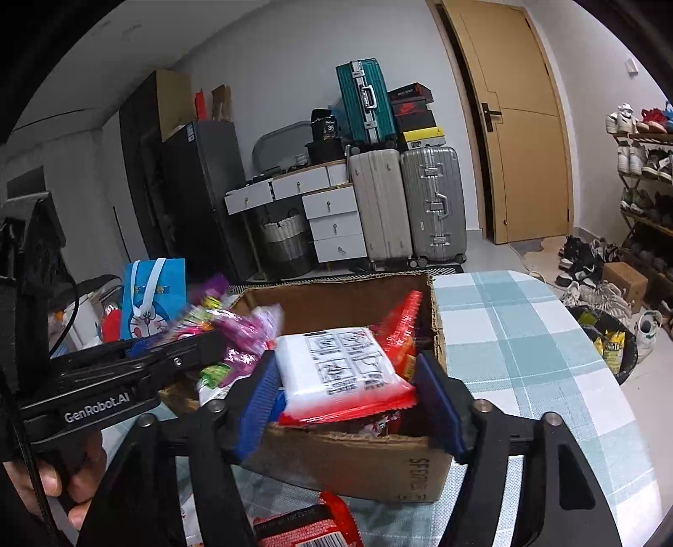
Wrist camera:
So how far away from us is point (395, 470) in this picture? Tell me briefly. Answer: Estimated at 115 mm.
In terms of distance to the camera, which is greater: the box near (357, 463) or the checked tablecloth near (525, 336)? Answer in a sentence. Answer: The checked tablecloth is further.
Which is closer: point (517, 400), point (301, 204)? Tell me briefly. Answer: Point (517, 400), it seems.
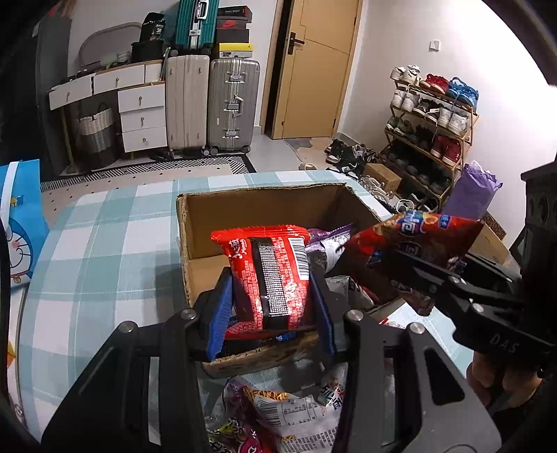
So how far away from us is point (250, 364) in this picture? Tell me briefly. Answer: Estimated at 142 mm.
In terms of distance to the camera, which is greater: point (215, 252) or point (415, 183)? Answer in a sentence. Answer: Point (415, 183) is further.
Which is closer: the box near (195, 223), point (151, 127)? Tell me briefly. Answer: The box near (195, 223), it seems.
